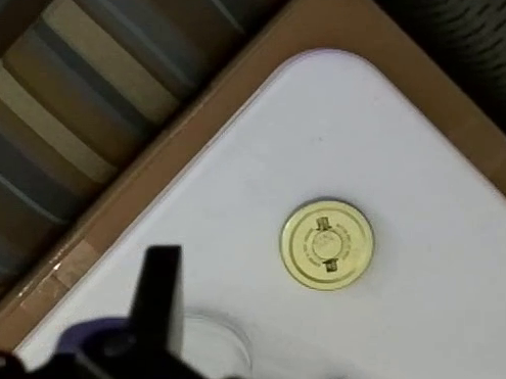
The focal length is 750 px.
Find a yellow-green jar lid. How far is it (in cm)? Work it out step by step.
Location: (326, 244)
Edge pixels: (280, 244), (373, 244)
Size in the image = 373 - 280 = 93 px
True size ≈ 6.6 cm
Depth = focal length × true size / size in the image = 750 × 6.6 / 93 = 53.2 cm
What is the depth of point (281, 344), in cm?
54.5
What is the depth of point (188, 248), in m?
0.53
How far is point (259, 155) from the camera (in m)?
0.53
